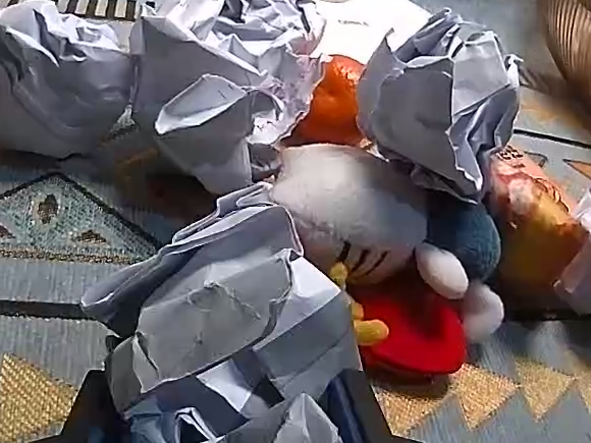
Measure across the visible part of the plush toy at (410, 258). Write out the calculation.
Real size: about 7.3 cm
Opposite edges: (348, 147), (464, 355)
Size in the image = sqrt((464 - 348)^2 + (355 - 147)^2) = 238 px
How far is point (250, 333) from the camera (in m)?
0.102
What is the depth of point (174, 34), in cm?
18.6
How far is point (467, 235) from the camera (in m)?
0.181
